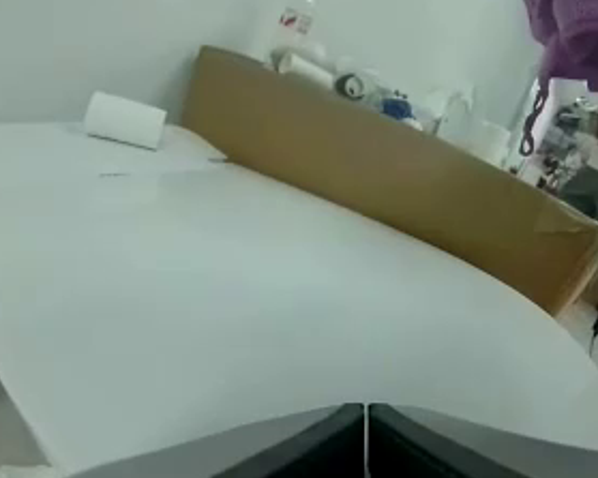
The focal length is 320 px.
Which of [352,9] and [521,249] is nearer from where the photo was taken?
[521,249]

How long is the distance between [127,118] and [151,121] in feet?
0.106

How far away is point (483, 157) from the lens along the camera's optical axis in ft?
2.254

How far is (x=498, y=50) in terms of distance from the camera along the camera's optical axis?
5.897 feet

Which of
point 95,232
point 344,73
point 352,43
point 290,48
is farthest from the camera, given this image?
point 352,43

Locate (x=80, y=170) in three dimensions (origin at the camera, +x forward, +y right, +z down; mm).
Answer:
(351, -255, -79)

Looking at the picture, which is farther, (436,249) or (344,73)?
(344,73)

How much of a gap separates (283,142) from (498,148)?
0.525 metres

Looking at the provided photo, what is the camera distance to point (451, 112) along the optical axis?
3.568 ft

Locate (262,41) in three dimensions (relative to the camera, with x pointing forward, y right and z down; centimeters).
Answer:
(76.3, -10.6, -49.6)

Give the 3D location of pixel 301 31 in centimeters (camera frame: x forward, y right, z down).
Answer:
(65.8, -0.9, -46.1)

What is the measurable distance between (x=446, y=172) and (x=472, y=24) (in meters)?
1.673

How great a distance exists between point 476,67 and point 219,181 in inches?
78.73

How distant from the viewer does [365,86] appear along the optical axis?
0.476 m

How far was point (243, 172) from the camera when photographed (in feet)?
1.697

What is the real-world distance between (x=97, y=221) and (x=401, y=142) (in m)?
0.347

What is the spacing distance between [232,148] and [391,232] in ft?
1.175

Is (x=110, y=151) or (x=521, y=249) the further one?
(x=110, y=151)

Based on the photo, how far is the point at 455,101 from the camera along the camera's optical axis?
111.9cm

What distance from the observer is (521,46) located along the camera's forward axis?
2.086 metres

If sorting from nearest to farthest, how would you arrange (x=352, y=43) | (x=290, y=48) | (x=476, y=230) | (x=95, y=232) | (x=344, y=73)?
(x=95, y=232), (x=476, y=230), (x=344, y=73), (x=290, y=48), (x=352, y=43)

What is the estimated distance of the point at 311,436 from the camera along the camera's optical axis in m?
0.083

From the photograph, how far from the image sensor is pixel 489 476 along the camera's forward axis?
53mm
